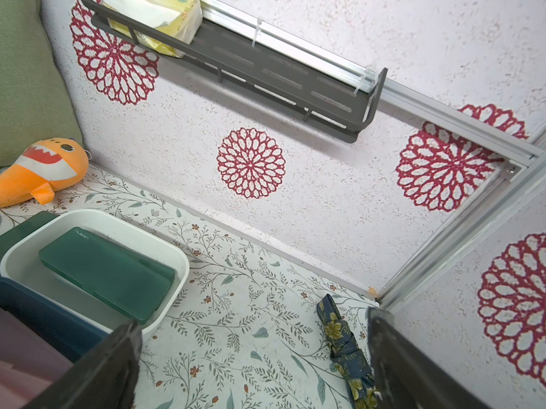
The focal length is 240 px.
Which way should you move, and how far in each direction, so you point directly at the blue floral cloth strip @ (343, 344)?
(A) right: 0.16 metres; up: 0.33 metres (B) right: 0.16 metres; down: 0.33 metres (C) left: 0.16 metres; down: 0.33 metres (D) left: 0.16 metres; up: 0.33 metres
B
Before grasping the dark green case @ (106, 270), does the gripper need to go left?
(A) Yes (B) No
A
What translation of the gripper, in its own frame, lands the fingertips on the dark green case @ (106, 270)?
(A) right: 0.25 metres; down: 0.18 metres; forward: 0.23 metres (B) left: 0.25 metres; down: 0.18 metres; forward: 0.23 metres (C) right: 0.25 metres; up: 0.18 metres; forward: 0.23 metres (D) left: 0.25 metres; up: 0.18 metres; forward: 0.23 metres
B
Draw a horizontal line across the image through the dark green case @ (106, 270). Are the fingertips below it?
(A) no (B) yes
B
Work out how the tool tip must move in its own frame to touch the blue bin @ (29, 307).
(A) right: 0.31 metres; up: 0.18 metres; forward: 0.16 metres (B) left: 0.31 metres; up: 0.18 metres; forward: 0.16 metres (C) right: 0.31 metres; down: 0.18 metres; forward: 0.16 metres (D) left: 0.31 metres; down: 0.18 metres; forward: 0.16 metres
D
